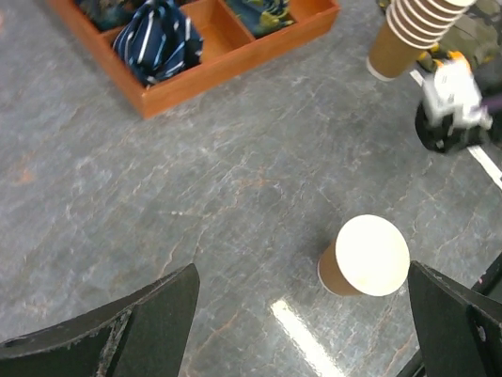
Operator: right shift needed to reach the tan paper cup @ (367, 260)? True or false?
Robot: True.
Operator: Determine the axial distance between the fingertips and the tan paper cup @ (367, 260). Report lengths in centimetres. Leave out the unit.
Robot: 14.0
